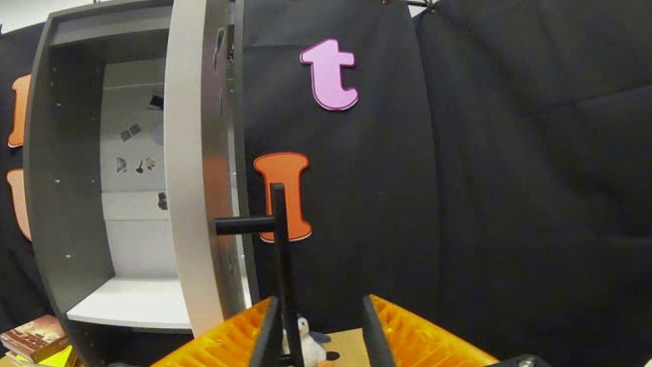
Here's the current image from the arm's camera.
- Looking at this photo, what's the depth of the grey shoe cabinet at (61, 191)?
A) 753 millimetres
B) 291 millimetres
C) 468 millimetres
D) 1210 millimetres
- C) 468 millimetres
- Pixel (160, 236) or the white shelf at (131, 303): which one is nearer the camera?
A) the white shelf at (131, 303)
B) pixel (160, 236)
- A) the white shelf at (131, 303)
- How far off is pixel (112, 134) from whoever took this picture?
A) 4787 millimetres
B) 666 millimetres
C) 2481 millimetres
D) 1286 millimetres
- B) 666 millimetres
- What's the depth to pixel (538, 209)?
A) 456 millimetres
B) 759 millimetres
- B) 759 millimetres
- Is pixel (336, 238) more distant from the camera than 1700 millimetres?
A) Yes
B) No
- B) No
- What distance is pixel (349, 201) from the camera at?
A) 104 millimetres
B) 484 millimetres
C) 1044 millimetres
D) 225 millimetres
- C) 1044 millimetres
